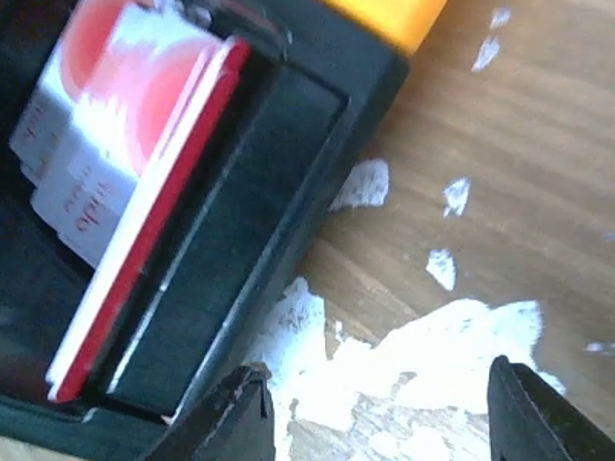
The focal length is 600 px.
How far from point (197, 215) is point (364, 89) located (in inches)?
1.88

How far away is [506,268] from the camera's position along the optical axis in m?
0.143

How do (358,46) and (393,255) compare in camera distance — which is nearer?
(358,46)

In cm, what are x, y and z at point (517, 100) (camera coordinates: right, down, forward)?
(5.4, -3.3, 14.7)

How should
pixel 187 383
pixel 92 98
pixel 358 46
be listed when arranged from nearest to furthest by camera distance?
pixel 358 46 → pixel 187 383 → pixel 92 98

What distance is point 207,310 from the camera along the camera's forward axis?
0.485 ft

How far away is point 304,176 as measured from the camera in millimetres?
142

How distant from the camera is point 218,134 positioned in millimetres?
139

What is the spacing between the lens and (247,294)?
14.8 centimetres

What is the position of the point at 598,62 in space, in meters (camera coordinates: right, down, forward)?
(0.071, -0.041, 0.136)

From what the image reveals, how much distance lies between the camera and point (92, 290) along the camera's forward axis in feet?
0.463

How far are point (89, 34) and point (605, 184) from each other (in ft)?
0.649

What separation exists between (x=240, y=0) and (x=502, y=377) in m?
0.092

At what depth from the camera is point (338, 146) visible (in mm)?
139

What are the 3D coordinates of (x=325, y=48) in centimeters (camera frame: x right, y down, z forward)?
(0.4, -4.0, 13.1)

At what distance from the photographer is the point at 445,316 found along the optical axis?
0.495ft

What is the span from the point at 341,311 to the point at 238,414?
8.7 cm

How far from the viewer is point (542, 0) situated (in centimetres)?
14.7

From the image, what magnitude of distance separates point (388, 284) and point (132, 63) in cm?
12.5

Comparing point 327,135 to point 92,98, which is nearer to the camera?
point 327,135

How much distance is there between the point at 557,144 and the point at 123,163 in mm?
143

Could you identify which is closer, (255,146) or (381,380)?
(255,146)

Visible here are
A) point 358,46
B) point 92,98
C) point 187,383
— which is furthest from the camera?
point 92,98
